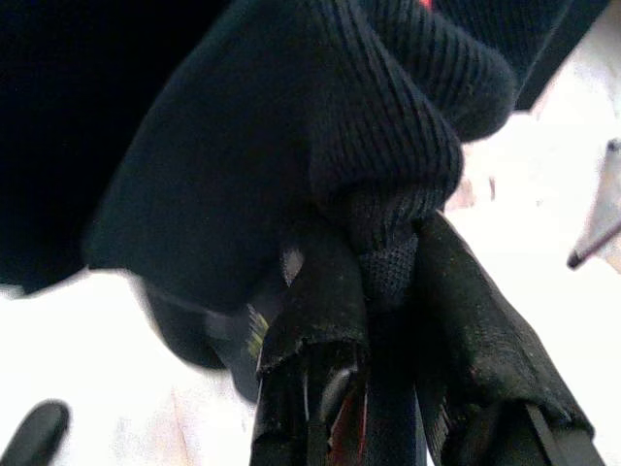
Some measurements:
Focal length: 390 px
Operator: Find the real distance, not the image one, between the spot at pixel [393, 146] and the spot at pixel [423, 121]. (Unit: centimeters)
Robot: They're about 0.6cm apart.
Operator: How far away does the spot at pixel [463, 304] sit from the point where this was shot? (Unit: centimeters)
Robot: Depth: 6.1cm.
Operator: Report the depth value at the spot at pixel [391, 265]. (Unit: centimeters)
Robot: It's roughly 7.0cm from the lens.
